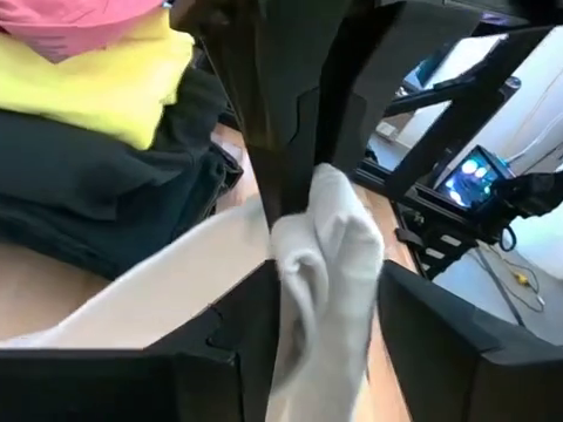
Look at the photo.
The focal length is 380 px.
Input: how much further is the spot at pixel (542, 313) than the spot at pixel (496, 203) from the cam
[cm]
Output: 154.4 cm
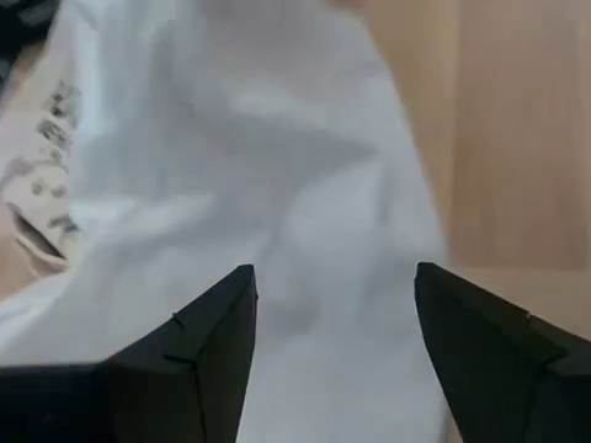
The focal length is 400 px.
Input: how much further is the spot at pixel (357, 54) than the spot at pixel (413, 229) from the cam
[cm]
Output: 4.4 cm
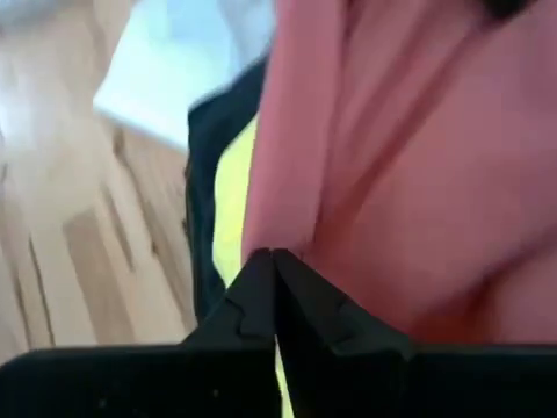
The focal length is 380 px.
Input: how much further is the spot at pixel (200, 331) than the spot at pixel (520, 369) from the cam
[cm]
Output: 2.3 cm
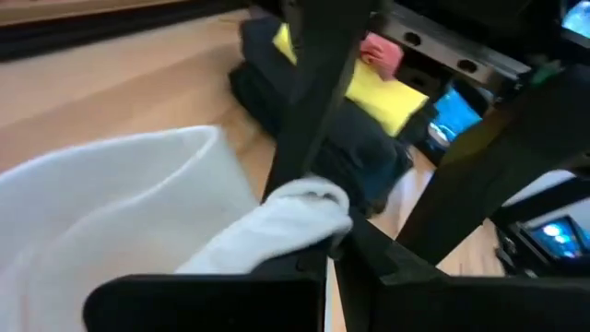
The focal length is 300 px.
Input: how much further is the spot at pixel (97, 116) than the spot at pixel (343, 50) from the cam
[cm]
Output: 18.2 cm
